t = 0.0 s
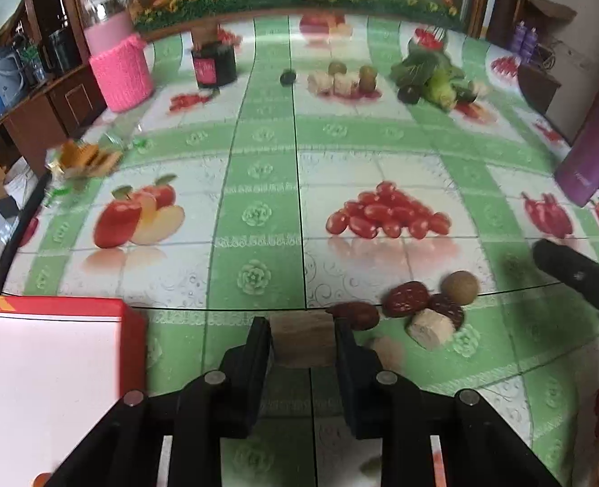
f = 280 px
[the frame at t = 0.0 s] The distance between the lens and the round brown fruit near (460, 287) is 0.140 meters.
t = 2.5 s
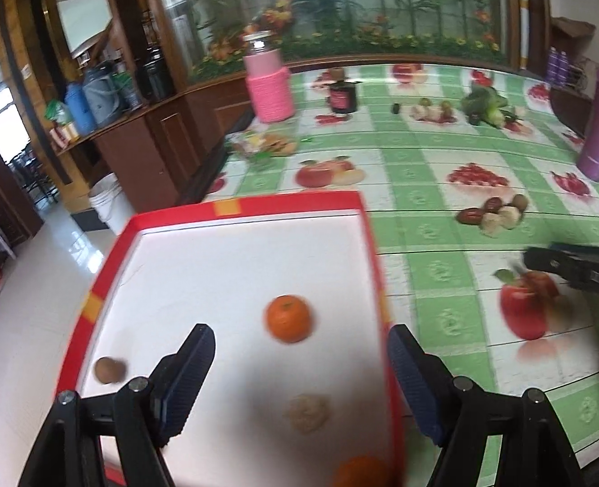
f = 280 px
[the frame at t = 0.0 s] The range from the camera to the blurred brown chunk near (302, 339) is 0.106 meters.
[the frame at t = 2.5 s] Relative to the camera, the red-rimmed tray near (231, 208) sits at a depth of 0.277 meters.
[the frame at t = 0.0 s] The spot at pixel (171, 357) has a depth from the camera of 0.135 meters.
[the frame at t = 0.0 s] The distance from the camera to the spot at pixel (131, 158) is 0.239 meters.
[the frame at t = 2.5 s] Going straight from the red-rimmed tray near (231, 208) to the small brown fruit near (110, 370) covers 0.193 meters.
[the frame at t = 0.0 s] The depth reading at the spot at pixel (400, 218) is 0.189 meters.
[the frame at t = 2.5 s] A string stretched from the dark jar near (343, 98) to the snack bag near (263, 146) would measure 0.221 meters.
